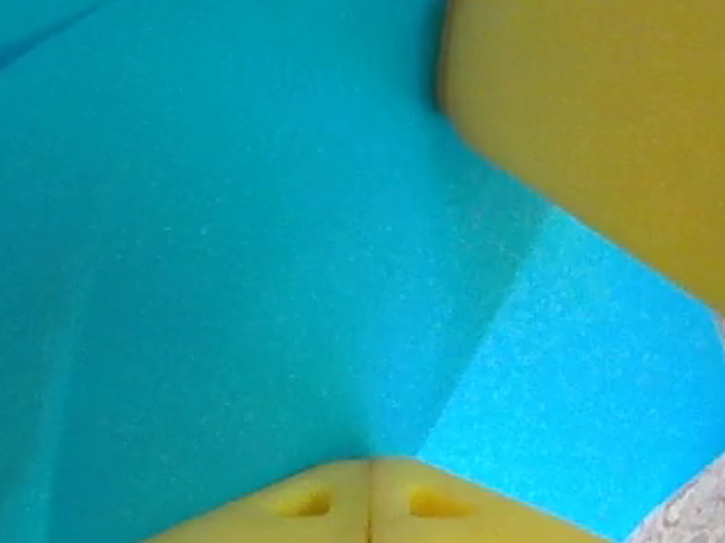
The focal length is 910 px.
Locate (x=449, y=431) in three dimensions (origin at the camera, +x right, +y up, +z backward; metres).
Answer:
(0.010, -0.017, -0.103)

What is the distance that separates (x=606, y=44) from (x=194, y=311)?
0.040 meters

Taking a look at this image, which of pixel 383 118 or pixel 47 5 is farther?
pixel 383 118

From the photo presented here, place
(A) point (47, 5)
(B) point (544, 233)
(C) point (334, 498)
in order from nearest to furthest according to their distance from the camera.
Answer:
1. (A) point (47, 5)
2. (C) point (334, 498)
3. (B) point (544, 233)

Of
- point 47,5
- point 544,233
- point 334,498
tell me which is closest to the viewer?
point 47,5

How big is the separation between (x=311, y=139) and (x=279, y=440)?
0.029 meters

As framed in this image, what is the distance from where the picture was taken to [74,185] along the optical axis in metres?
0.066

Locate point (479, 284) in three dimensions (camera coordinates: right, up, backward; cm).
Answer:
(1.3, -0.1, -9.9)

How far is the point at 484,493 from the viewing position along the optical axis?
84 mm

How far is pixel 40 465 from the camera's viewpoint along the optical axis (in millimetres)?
71

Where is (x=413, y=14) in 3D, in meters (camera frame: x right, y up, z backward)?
(0.005, 0.024, -0.083)

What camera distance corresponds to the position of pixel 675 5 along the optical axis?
6.5 cm

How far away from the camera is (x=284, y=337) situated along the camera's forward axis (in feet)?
0.274

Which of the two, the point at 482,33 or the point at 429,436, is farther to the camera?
the point at 429,436

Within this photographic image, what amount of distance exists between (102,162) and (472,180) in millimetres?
41

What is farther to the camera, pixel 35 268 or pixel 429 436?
pixel 429 436

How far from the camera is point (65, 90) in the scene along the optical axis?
6.4 cm

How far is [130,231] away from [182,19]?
0.017 m

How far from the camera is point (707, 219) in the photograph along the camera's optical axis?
6.7cm

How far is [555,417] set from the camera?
116 millimetres

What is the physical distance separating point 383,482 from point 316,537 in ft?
0.037

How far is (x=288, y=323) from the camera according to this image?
3.28 inches

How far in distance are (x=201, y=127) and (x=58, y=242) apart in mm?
14
